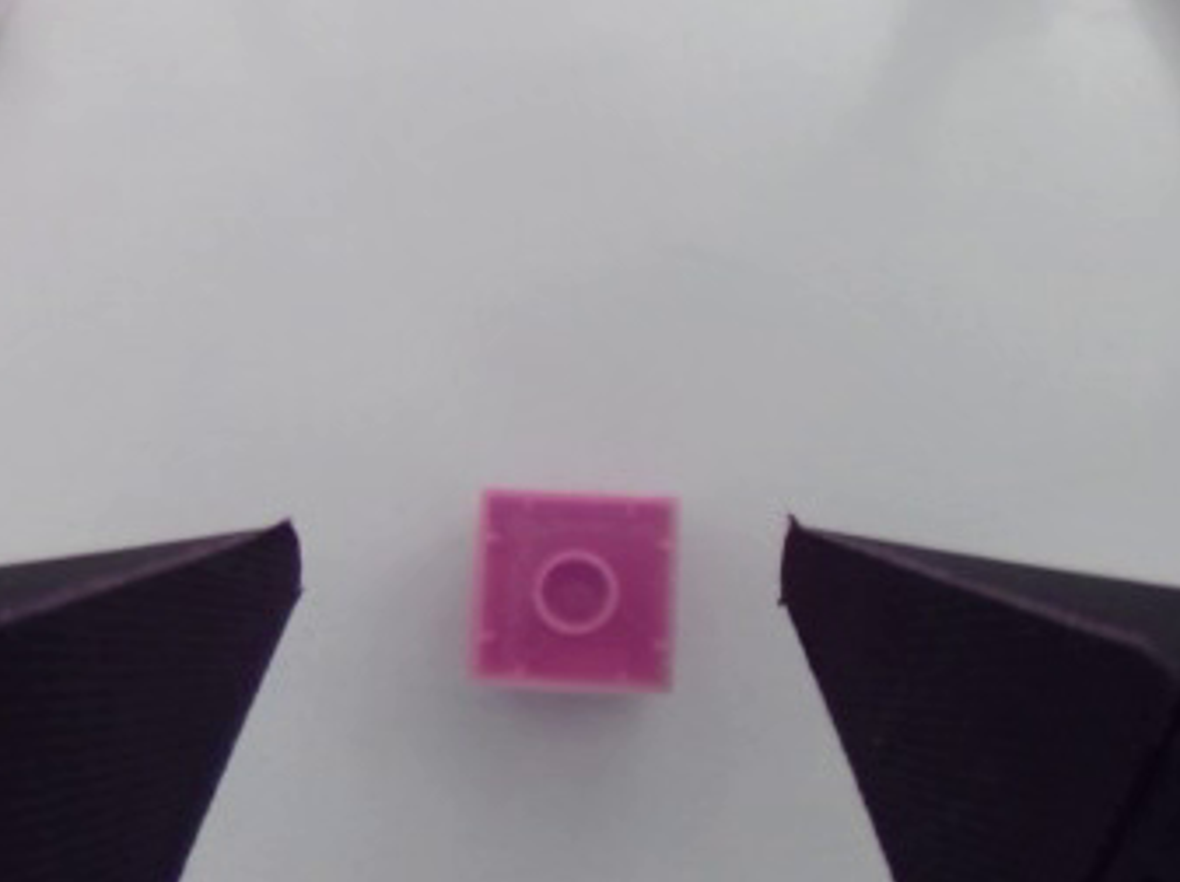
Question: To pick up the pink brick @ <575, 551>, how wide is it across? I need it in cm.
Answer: Approx. 3.1 centimeters

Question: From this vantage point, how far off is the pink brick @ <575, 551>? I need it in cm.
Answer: Approx. 12.4 centimeters

